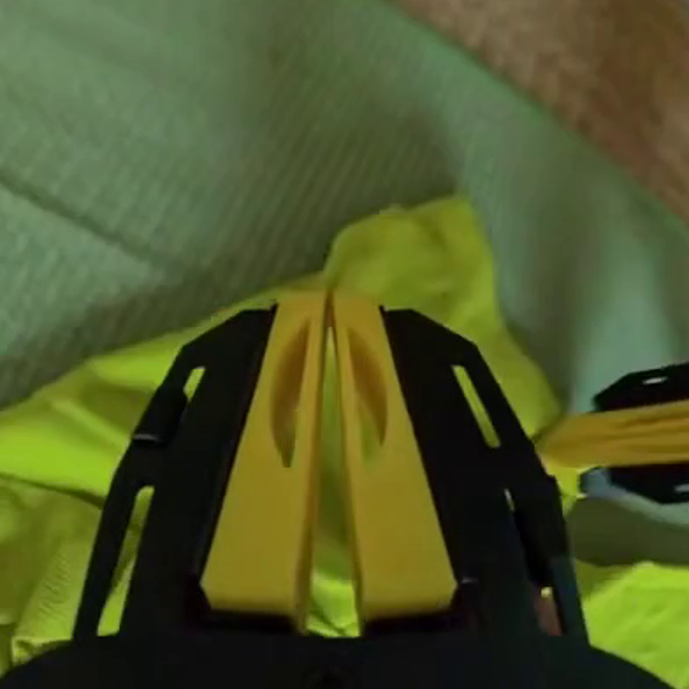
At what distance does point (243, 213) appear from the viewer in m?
0.241

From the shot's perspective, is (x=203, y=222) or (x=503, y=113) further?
(x=503, y=113)

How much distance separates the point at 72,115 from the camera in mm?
211

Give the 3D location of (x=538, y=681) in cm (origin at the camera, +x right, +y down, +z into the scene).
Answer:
(2.3, 4.0, 4.9)

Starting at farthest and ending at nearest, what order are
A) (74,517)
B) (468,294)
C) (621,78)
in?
(621,78), (468,294), (74,517)

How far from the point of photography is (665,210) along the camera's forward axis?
38.4 centimetres

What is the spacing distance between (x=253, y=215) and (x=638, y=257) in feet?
1.010

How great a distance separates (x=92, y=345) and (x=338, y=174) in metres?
0.157

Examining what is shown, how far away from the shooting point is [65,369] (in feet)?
0.661

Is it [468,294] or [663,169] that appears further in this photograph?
[663,169]

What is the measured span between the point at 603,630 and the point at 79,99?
1.578 ft

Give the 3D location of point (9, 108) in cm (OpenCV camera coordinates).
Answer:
(-17.0, -11.8, 19.8)

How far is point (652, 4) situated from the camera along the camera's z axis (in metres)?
0.456

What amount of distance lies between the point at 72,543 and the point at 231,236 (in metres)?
0.163

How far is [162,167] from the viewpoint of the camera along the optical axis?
22.7 centimetres

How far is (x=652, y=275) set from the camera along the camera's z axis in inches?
14.27

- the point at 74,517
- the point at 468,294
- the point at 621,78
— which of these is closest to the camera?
the point at 74,517

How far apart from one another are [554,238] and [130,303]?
27.4 cm

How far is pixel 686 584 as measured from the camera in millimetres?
341

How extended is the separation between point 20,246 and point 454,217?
0.230m

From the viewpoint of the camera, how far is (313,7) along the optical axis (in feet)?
0.888

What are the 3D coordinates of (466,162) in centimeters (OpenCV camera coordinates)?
(8.0, -11.6, 30.0)
